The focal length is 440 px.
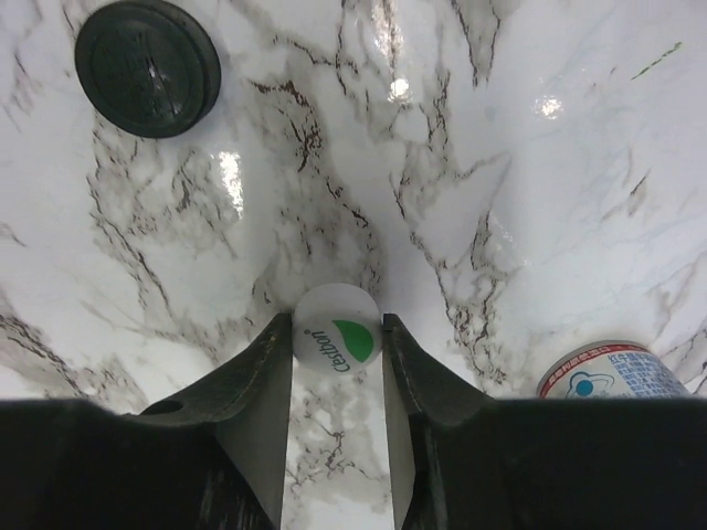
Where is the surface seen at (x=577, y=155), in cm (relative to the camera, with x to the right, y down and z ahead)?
(6.6, -3.4, 12.9)

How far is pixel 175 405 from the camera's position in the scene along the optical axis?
0.07m

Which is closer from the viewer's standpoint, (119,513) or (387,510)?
(119,513)

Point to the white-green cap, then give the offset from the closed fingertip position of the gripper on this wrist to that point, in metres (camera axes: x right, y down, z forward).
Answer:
(337, 340), offset (0.000, 0.005, -0.005)

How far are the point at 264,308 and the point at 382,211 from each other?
2.12 inches

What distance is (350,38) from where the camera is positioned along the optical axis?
0.11 metres

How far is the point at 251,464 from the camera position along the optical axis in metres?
0.09

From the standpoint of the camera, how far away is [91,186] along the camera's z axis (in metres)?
0.12

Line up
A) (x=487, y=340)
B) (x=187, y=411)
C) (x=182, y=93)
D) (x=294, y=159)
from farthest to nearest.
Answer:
(x=487, y=340)
(x=294, y=159)
(x=182, y=93)
(x=187, y=411)

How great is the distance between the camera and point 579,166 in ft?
0.43

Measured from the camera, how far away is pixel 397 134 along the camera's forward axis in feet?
0.40

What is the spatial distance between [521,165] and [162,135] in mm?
100

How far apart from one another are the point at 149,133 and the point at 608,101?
0.405ft

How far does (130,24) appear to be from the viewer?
3.79 inches

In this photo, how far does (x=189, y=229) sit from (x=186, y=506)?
8.9 cm

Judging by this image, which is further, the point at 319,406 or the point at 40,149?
the point at 319,406

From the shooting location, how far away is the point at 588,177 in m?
0.13

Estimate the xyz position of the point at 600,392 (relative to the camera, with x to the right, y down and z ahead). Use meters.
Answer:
(0.090, 0.046, 0.159)
